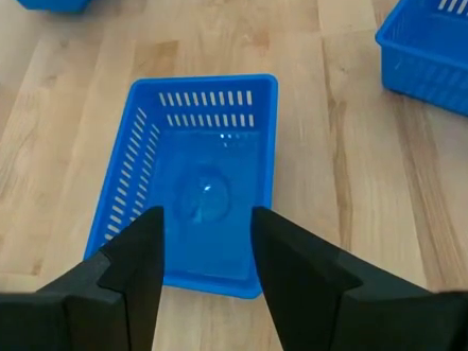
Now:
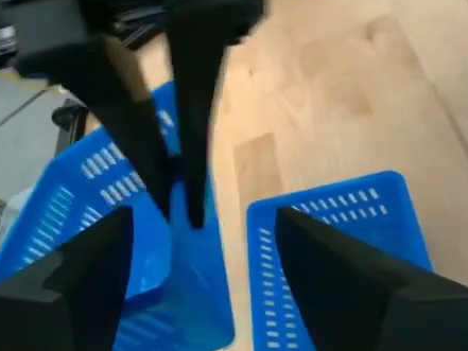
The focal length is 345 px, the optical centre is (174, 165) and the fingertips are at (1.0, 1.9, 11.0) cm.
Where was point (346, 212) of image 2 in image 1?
[220, 115]
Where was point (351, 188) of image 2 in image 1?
[233, 85]
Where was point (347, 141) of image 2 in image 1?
[241, 64]
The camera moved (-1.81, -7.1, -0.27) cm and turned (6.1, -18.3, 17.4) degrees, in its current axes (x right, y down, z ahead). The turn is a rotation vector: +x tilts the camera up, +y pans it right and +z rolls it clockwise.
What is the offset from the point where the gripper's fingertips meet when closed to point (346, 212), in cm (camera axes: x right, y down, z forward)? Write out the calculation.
Match in image 1: (220, 115)
Lens distortion: small
Corrected for the turn = (220, 115) rotated by (-6.1, 18.3, -17.4) degrees = (325, 119)
Shift in y = 119 - 212 = -93 px
Pixels from centre = 119 - 165 = -46 px
Depth = (focal length × move down - pixels from centre × move ahead) / shift = (345 × (-7.1) - (-46) × (-0.27)) / (-93) = (-2449.5 - 12.42) / (-93) = -2461.92 / (-93) = 26.5 cm
Right of the camera = (x - centre x) × depth / focal length = (346 - 174) × 26.5 / 345 = 13.2 cm
Down from the camera = (y - centre y) × depth / focal length = (212 - 165) × 26.5 / 345 = 3.6 cm
From the fingertips = (right, down, depth) - fingertips = (13.2, 3.6, 26.5) - (1.0, 1.9, 11.0) = (12.2, 1.7, 15.5) cm
If I closed now, would that point be between the fingertips? no
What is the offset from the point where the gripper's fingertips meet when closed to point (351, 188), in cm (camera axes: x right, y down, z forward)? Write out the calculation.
Match in image 1: (233, 85)
Lens distortion: small
Corrected for the turn = (233, 85) rotated by (-6.1, 18.3, -17.4) degrees = (328, 84)
Shift in y = 84 - 188 = -104 px
Pixels from centre = 84 - 165 = -81 px
Depth = (focal length × move down - pixels from centre × move ahead) / shift = (345 × (-7.1) - (-81) × (-0.27)) / (-104) = (-2449.5 - 21.87) / (-104) = -2471.37 / (-104) = 23.8 cm
Right of the camera = (x - centre x) × depth / focal length = (351 - 174) × 23.8 / 345 = 12.2 cm
Down from the camera = (y - centre y) × depth / focal length = (188 - 165) × 23.8 / 345 = 1.6 cm
From the fingertips = (right, down, depth) - fingertips = (12.2, 1.6, 23.8) - (1.0, 1.9, 11.0) = (11.2, -0.3, 12.8) cm
If I closed now, would that point be between the fingertips? no
